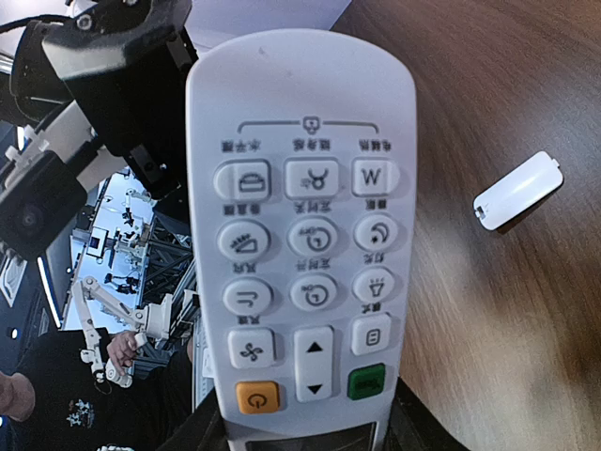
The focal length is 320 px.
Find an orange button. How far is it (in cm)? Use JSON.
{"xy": [257, 396], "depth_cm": 6.4}
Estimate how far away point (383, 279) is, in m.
0.064
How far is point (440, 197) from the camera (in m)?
0.226
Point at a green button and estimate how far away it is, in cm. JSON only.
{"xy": [366, 381], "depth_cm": 6.6}
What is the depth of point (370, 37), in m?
0.379
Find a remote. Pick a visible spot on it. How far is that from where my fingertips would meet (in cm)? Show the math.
Where the fingertips would meet: pixel (310, 394), depth ≈ 9.2 cm
Remote: pixel (301, 121), depth ≈ 5.6 cm
Ahead = object depth - fingertip depth = 5.6 - 9.2 = -3.6 cm
Right of the fingertips ≈ -0.2 cm
Down from the fingertips ≈ -7.3 cm
Total distance = sqrt(ahead^2 + right^2 + down^2) = sqrt((-3.6)^2 + (-0.2)^2 + (-7.3)^2) = 8.1 cm
